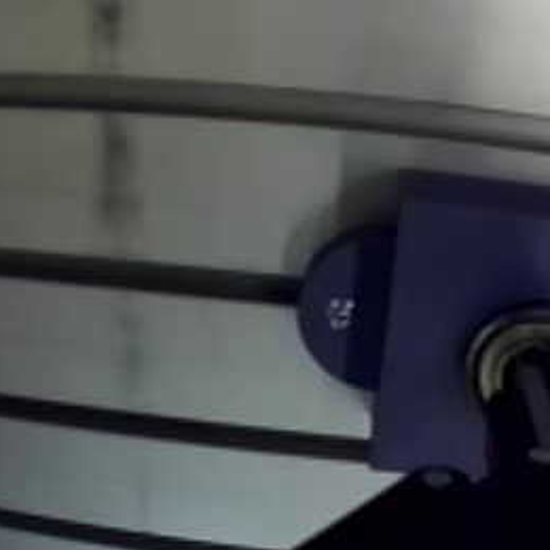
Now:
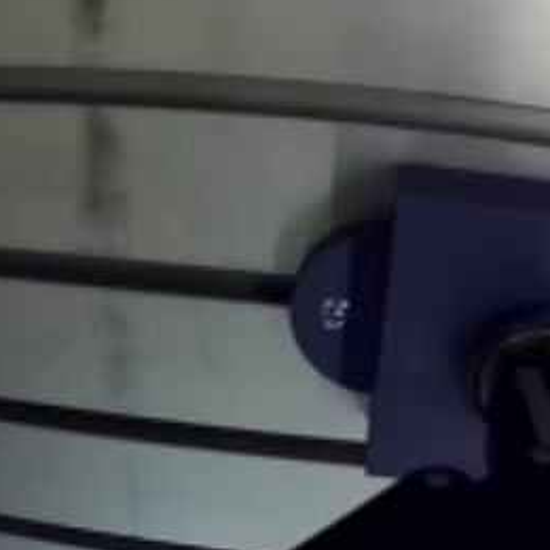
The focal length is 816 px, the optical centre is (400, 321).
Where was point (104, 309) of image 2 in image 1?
[117, 310]
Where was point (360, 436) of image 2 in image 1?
[364, 433]
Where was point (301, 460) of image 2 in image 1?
[307, 456]
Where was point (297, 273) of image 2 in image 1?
[303, 275]
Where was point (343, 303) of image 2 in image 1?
[349, 303]
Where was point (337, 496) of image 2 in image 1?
[343, 491]
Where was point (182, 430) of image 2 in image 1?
[192, 428]
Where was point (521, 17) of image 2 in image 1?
[520, 30]
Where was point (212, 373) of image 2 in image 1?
[221, 372]
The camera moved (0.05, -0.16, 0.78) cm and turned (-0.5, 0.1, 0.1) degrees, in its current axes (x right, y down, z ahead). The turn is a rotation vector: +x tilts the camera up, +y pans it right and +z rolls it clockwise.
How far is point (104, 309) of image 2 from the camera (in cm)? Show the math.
Same point in image 1: (117, 310)
Lens distortion: too large to triangulate
Depth: about 20.9 cm
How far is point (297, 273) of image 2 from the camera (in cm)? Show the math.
Same point in image 1: (303, 275)
Lens distortion: small
With the camera's turn undone = (303, 275) rotated by (0.5, -0.1, -0.1) degrees = (301, 268)
Parallax in y = 268 - 273 = -5 px, too small to triangulate
Depth: about 19.6 cm
